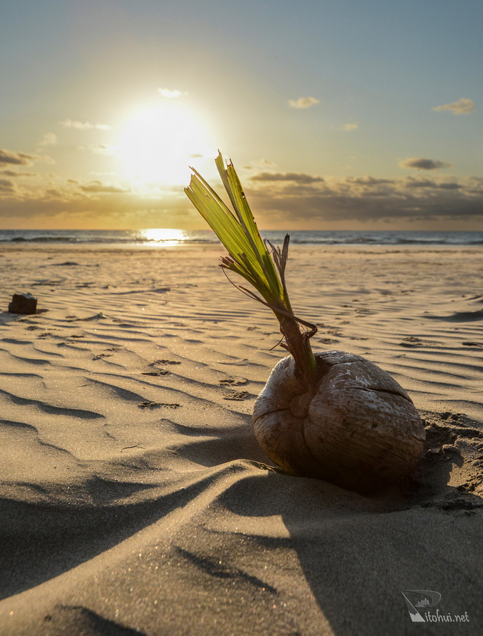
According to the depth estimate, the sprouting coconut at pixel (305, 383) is 31.5 in from the camera.
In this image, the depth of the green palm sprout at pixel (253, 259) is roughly 28.2 in.
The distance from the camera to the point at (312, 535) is 25.9 in.
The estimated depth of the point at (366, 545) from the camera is 25.2 in.
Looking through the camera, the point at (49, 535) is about 27.4 in away.
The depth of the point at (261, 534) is 26.1 in.
